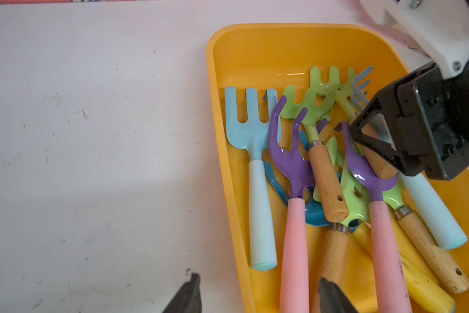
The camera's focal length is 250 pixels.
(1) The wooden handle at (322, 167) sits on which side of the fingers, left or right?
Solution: From what I can see, right.
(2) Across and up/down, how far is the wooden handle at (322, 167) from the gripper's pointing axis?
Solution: The gripper should go 0.070 m right and 0.046 m down.
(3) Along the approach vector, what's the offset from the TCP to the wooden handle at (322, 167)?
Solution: About 0.172 m, forward only.
